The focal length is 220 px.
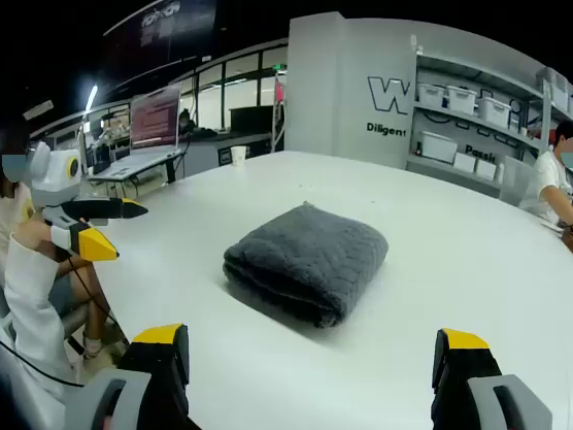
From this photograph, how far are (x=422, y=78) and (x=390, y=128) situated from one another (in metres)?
0.81

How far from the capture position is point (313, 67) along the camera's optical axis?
2474 mm

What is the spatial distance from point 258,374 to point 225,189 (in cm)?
59.1

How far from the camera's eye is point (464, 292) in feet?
0.82

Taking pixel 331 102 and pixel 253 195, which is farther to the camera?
pixel 331 102

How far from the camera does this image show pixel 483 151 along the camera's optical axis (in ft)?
5.69

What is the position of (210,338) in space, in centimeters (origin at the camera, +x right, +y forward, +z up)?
(-9.0, 21.2, -14.0)

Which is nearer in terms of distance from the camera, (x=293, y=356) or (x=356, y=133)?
(x=293, y=356)

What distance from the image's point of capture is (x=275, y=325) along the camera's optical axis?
0.768ft

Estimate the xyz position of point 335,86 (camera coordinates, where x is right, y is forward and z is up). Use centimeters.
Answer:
(60.5, 247.3, 171.6)

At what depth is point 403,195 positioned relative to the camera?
66.1cm

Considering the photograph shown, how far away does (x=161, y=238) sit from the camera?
41.0 cm

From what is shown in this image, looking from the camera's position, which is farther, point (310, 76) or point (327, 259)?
point (310, 76)

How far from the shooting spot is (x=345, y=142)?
2.74 m

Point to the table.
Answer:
(499, 284)

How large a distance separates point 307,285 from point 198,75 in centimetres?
589.8

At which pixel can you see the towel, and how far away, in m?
(305, 260), 0.237 m

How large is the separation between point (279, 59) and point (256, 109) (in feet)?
3.70

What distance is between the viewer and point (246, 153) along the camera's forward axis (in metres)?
2.82
